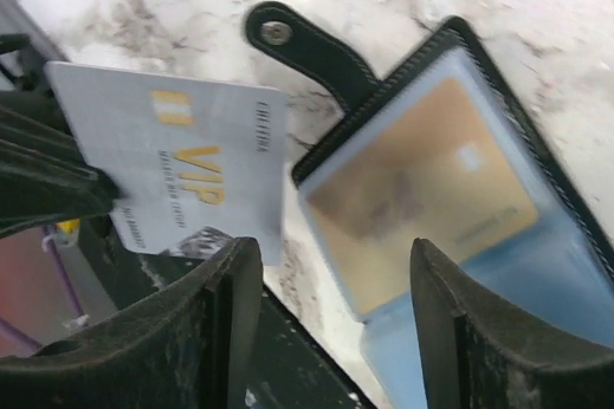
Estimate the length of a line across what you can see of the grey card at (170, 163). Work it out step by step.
Physical size ~ 5.4 cm
Opposite edges: (83, 155), (283, 174)
Size in the image = sqrt((283 - 83)**2 + (174 - 155)**2) = 201 px
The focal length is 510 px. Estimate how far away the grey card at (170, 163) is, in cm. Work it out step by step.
Distance from the camera = focal length * physical size / size in the image = 510 * 5.4 / 201 = 13.7 cm
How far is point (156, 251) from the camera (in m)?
0.17
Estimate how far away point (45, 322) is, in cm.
48.8
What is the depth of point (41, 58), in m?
0.42
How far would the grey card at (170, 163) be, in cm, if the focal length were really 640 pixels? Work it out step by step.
Distance from the camera = focal length * physical size / size in the image = 640 * 5.4 / 201 = 17.2 cm
